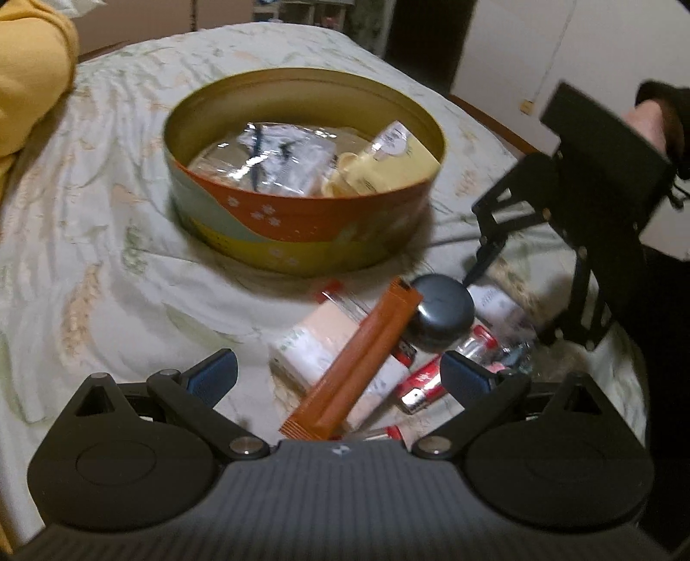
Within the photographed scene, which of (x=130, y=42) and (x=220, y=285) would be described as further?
(x=130, y=42)

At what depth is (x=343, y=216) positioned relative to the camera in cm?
20.8

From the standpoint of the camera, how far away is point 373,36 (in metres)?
2.441

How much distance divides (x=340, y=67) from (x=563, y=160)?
51.9 centimetres

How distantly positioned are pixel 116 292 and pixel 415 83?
25.08 inches

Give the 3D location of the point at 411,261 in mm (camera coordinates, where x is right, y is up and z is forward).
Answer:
(61, 12, 280)

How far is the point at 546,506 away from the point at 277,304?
213 millimetres

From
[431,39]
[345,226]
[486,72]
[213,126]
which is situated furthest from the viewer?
[431,39]

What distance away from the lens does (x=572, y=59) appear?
1.202 m

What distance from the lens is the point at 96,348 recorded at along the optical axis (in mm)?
173

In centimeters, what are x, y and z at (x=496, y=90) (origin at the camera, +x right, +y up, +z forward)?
(109.1, 130.7, 181.1)

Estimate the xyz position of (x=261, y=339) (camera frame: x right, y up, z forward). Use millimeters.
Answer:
(-55, -43, 211)

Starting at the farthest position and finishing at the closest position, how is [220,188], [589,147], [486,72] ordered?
[486,72] > [220,188] > [589,147]

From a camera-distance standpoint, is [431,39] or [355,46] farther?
[431,39]

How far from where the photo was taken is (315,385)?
0.570 feet

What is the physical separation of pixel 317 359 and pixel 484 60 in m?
2.468

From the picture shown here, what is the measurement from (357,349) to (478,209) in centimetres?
15.9

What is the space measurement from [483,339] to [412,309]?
66 millimetres

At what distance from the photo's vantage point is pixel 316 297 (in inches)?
9.47

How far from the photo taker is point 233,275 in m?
0.235

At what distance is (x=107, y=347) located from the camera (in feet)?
0.577

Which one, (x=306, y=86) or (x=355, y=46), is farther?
(x=355, y=46)

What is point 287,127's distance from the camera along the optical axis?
1.183 feet
